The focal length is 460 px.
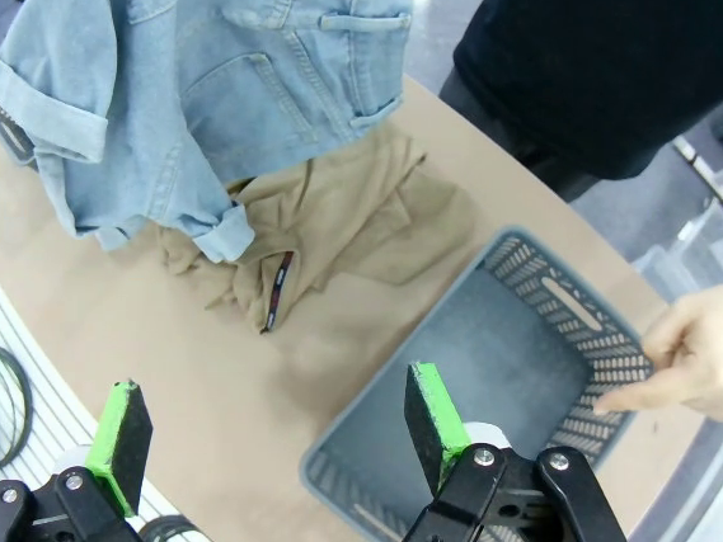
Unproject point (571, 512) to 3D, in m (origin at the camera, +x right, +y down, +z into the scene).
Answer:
(0.042, 0.049, 0.077)

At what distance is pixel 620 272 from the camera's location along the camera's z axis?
483mm

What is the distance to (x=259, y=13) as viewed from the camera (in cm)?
20.1

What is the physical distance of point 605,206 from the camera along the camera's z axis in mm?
1316

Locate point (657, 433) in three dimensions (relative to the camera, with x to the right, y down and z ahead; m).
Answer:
(0.340, 0.189, 0.433)

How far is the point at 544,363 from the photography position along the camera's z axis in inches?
18.06

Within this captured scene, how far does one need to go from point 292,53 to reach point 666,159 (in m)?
1.57

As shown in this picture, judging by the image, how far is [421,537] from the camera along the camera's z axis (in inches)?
2.89

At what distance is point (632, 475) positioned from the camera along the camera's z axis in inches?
16.72

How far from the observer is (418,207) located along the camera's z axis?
0.49 m

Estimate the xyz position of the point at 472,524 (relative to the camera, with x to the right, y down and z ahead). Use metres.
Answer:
(0.021, 0.048, 0.077)

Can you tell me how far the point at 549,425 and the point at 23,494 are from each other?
47.6cm

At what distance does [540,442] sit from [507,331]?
0.13 m

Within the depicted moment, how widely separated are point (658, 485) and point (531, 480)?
0.49 metres

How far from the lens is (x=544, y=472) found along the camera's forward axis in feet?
0.29

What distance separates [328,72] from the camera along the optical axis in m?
0.23

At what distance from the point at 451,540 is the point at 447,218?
0.44 meters
